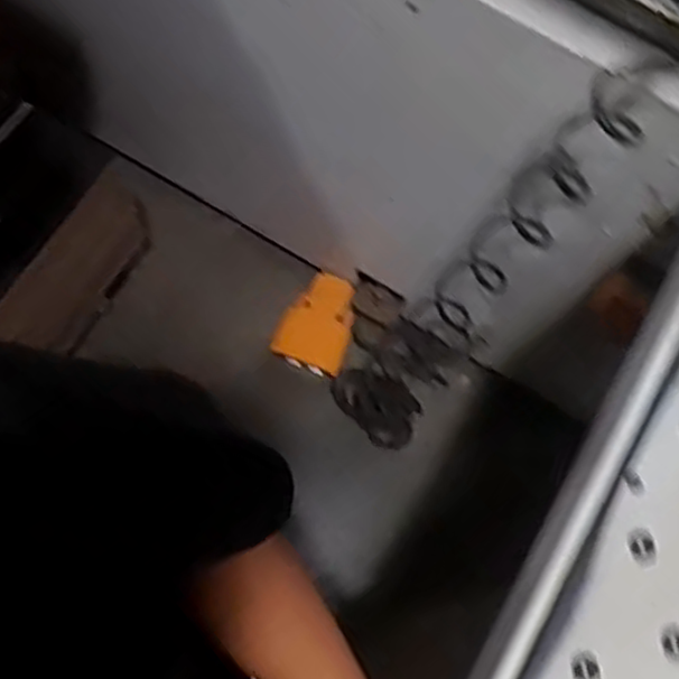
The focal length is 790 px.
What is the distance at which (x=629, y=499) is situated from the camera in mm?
596

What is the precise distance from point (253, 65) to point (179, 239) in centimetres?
44.2

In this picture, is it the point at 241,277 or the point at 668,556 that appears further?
the point at 241,277

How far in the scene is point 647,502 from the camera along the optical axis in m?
0.60

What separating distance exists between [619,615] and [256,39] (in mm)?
901

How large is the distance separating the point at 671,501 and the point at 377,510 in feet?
3.15

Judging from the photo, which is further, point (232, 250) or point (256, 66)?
point (232, 250)

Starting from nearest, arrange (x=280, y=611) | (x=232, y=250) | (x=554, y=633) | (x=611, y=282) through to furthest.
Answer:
(x=280, y=611)
(x=554, y=633)
(x=611, y=282)
(x=232, y=250)

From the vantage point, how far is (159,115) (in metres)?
1.27

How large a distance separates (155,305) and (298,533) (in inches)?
21.80

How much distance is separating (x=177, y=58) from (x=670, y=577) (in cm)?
96.5

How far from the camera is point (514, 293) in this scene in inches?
46.78

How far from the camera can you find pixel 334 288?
4.785 ft

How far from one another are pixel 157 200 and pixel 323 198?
30.1cm

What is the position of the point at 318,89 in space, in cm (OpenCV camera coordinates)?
(-3.2, -38.0, 120.9)

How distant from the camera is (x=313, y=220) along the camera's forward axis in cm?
143.9

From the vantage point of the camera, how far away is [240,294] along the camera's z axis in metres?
1.69

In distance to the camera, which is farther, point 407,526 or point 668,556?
point 407,526

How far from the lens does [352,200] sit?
4.459 feet

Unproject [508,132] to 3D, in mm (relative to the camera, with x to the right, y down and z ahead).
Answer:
(231, -284, 1097)

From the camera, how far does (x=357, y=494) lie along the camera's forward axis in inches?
60.06

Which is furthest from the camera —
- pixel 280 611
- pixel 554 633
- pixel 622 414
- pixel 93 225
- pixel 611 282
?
pixel 93 225

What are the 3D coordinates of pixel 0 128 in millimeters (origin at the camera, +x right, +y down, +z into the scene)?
(-360, -224, 841)
